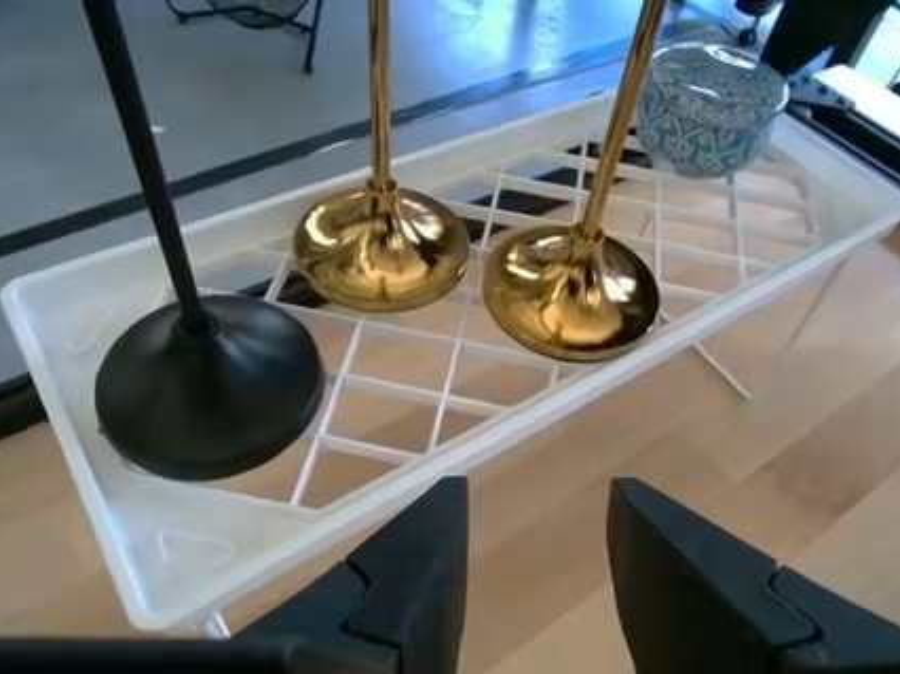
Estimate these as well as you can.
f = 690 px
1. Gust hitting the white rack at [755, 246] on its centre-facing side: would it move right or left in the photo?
Right
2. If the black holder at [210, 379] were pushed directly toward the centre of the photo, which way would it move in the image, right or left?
Right
